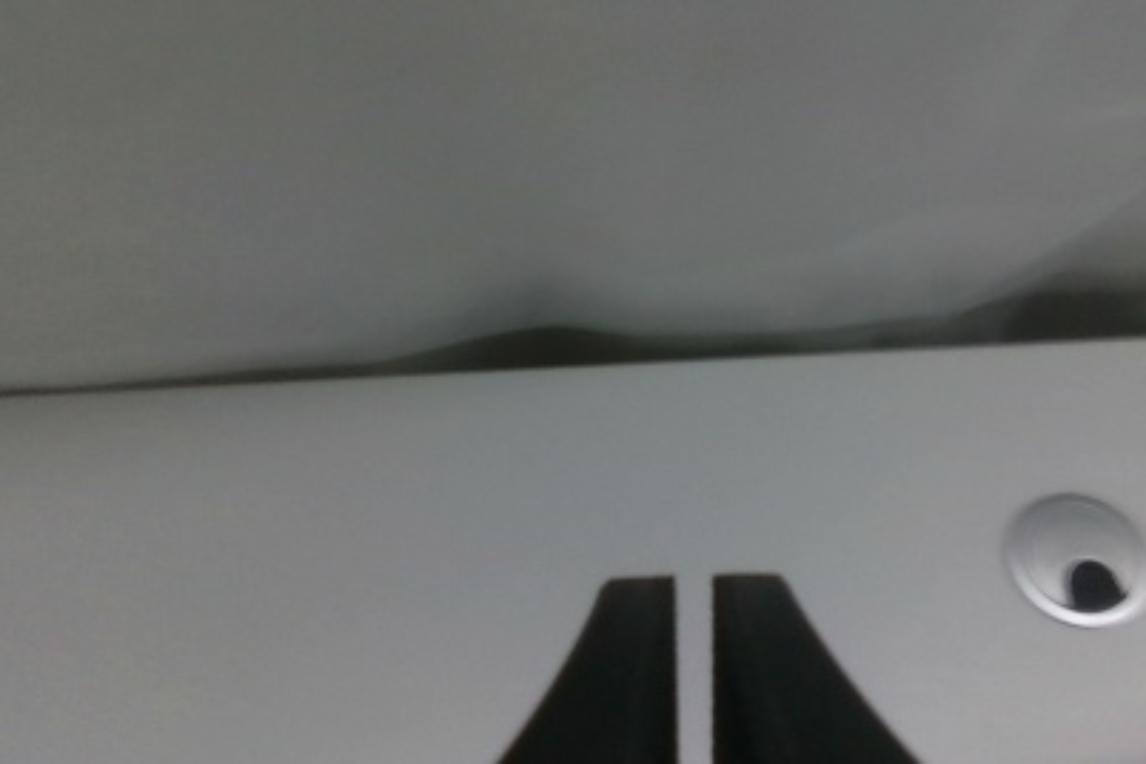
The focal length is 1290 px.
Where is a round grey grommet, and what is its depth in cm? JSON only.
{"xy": [1084, 568], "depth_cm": 52.2}
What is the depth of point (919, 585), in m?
0.51
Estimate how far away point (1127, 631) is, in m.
0.51
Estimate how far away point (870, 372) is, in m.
0.56
